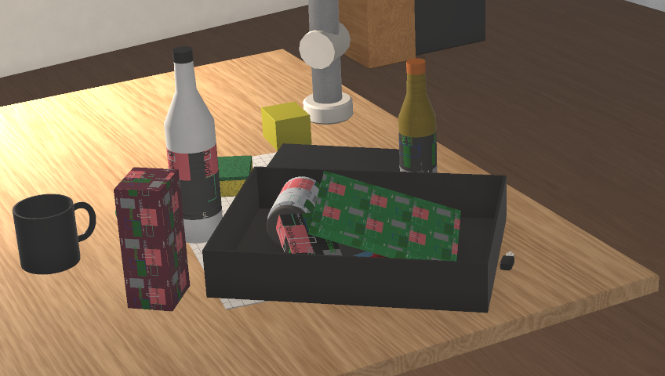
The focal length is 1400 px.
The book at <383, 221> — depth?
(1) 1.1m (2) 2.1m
(2) 2.1m
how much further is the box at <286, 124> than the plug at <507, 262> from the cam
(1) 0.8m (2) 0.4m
(2) 0.4m
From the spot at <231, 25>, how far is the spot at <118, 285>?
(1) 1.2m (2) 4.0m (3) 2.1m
(2) 4.0m
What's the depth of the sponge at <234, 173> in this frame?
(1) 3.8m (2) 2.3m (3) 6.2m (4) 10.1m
(2) 2.3m
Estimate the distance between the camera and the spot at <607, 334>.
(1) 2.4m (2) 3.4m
(2) 3.4m
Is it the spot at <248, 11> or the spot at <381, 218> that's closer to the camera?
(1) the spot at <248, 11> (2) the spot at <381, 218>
(2) the spot at <381, 218>
